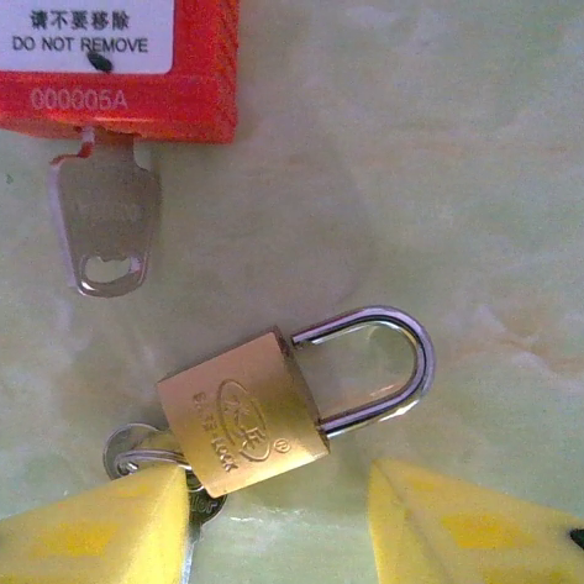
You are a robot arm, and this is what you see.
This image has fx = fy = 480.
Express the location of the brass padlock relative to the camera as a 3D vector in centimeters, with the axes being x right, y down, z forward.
(-0.4, 2.3, 8.5)
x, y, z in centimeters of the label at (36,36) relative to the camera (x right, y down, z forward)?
(-3.3, -3.7, 6.7)
